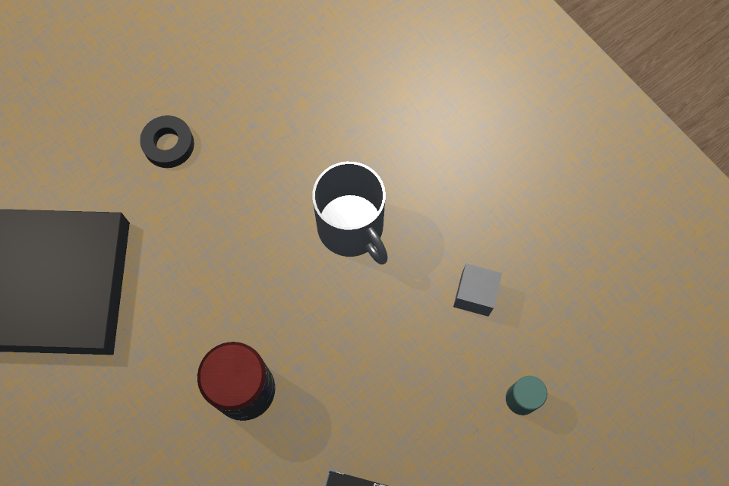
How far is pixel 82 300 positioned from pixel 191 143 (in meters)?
0.244

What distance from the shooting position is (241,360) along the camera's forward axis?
0.900m

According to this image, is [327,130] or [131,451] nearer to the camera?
[131,451]

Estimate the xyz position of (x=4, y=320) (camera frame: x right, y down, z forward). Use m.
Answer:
(-0.424, 0.092, 0.984)

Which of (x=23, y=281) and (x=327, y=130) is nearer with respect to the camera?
(x=23, y=281)

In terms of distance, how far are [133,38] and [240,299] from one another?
40.4 centimetres

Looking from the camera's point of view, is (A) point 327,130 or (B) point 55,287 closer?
(B) point 55,287

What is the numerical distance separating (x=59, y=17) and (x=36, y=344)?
18.48 inches

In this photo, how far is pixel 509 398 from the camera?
97.3cm

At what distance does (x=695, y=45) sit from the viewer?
2.112 meters

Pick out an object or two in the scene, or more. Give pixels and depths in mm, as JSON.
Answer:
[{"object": "cube", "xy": [478, 290], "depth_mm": 992}, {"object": "cylinder", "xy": [526, 395], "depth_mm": 944}]

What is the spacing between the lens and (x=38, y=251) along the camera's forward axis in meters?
1.010

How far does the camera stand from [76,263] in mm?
1006

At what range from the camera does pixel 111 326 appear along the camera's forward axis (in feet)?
3.277

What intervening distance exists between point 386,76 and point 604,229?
0.352m

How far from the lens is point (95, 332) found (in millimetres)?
980

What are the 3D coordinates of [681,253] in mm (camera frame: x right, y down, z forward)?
(400, 13, 1054)

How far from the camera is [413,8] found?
116.4 cm
